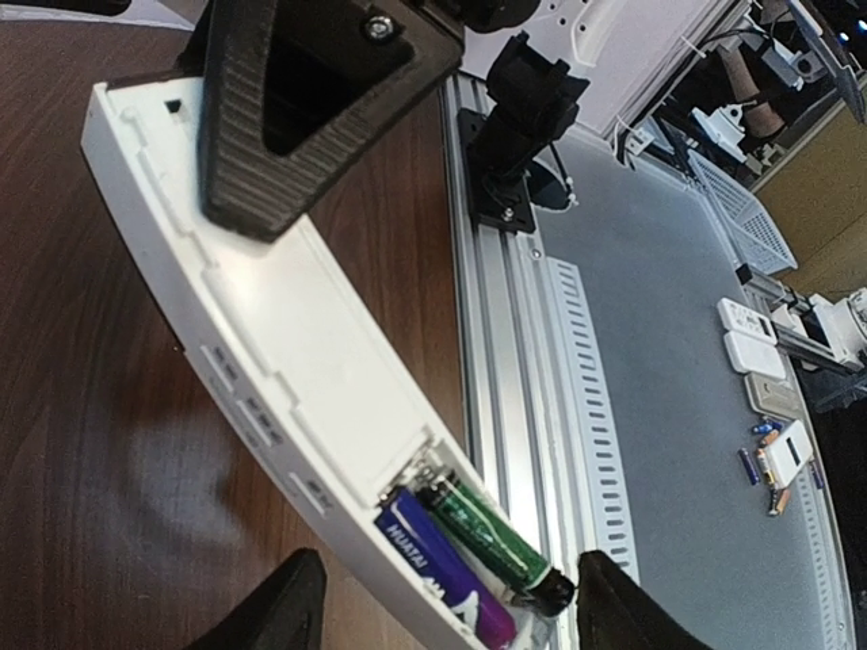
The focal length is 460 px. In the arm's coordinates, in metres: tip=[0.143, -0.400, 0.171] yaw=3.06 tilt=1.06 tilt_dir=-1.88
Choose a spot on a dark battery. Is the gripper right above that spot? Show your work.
Dark battery: at (404, 522)
Going straight down, the gripper lands at: (450, 575)
Error right in the image ≈ -0.017 m
Error up in the image ≈ 0.008 m
Image right, in the arm's axes = (cos(yaw), sin(yaw)) = (cos(3.06), sin(3.06)) = (-0.997, 0.082)
Image up, in the arm's axes = (-sin(yaw), cos(yaw)) = (-0.082, -0.997)
Move = error right × image right + error up × image up = -0.017 × (-0.997, 0.082) + 0.008 × (-0.082, -0.997) = (0.016, -0.009) m
Goal = tip + move = (0.143, -0.400) + (0.016, -0.009) = (0.159, -0.409) m
Length of the move = √(0.016² + (-0.009)²) = 0.018 m
Lined up (within 0.02 m)? 0.018 < 0.02, so yes
